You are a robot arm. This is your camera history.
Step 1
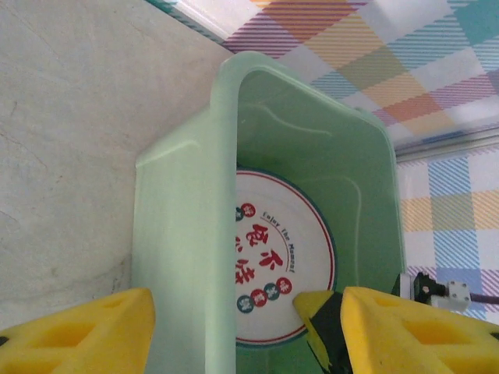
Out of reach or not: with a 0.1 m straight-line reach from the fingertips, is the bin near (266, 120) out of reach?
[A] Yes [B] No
A
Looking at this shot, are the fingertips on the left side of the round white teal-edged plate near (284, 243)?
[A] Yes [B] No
A
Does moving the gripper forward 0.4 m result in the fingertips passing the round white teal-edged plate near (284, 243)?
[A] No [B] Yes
B
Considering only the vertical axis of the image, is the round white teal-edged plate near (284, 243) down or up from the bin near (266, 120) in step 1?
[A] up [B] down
B
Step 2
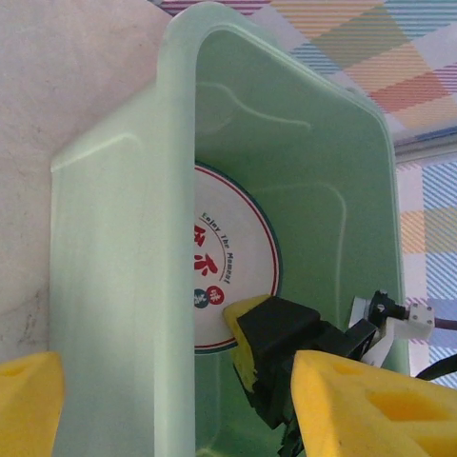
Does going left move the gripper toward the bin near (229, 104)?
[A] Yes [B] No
B
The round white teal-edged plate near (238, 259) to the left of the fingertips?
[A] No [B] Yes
A
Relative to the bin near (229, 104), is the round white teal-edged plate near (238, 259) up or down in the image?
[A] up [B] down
B
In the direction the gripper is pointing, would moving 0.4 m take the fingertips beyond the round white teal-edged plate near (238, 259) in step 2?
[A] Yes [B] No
A
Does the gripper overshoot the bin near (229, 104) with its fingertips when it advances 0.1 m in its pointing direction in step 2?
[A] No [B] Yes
A
